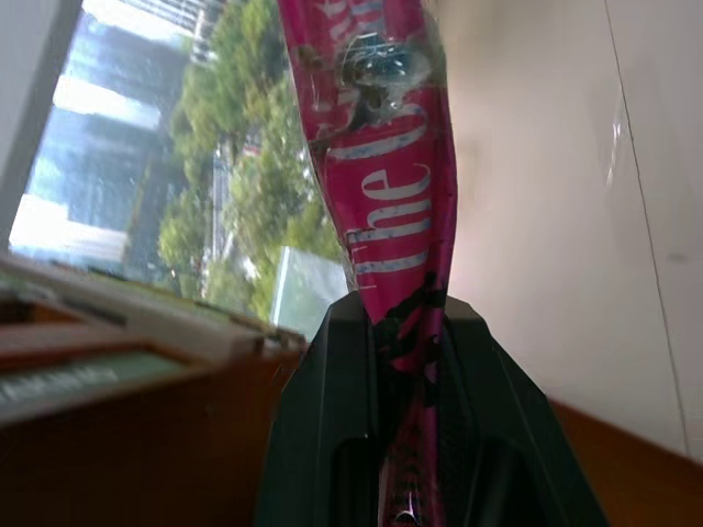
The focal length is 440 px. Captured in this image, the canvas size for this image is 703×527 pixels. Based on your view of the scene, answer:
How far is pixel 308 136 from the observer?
7.5 centimetres

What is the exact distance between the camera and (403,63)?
70 mm

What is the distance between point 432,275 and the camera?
7.2 centimetres

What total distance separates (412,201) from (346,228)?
12 millimetres

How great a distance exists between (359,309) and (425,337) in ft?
0.044

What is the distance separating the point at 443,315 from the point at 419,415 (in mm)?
18

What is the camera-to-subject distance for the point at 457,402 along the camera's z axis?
0.064 m

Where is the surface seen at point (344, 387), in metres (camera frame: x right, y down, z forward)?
(-0.001, 0.018, 0.064)

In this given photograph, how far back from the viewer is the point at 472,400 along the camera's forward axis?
6.3cm

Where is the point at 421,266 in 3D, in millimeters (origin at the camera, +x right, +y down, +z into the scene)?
(11, 0, 71)

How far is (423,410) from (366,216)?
3.4 centimetres

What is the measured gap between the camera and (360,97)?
71 mm

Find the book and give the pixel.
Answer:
(93, 381)

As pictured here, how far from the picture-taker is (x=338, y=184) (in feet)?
0.239

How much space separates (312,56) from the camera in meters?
0.074
